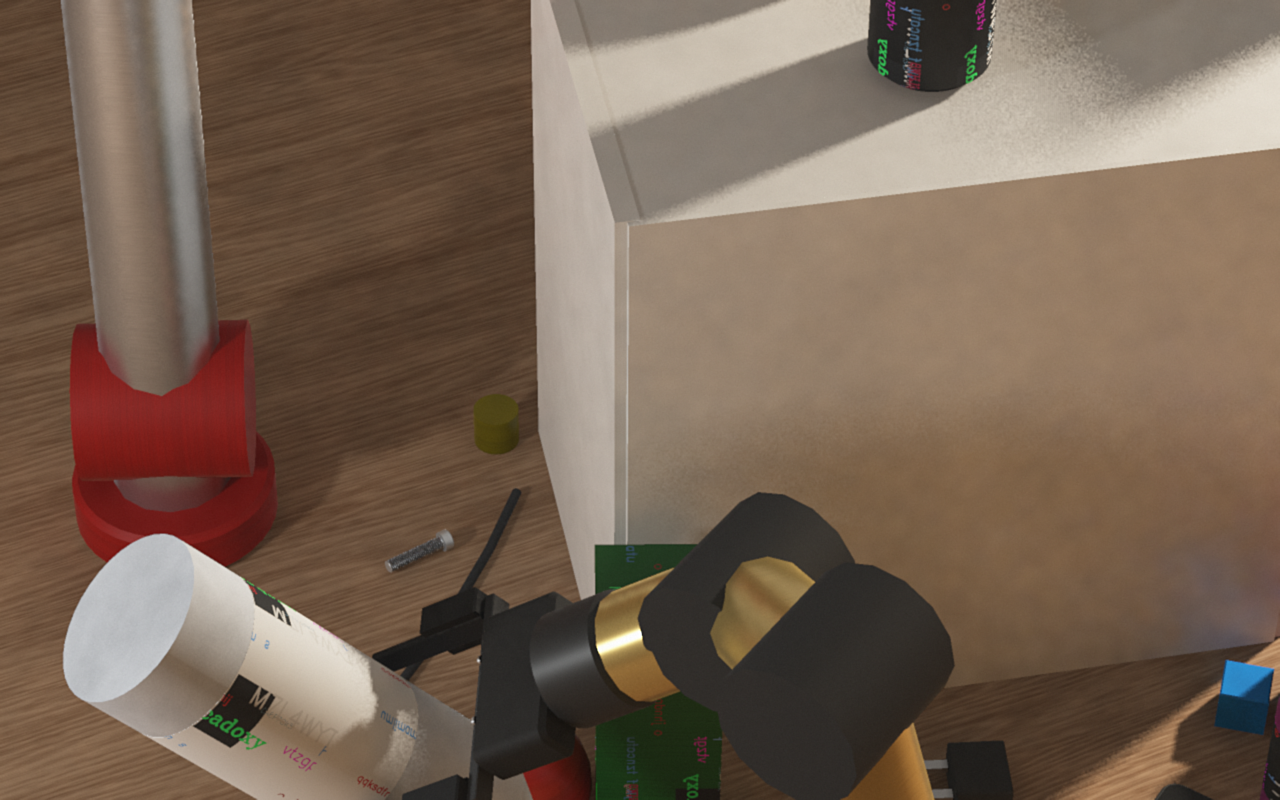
Query: how far apart the block at pixel <1244, 697> and the bolt at pixel <421, 551>
Reply in plain English.
Result: They're about 0.50 meters apart.
Query: How far does point <101, 20> lie from the point of view of this shot? Reply in plain English.
Result: Around 1.94 meters.
Query: Checking: how far is the cylinder at pixel <496, 424> from my camera right now? Reply in plain English.
Result: It's about 2.22 meters away.
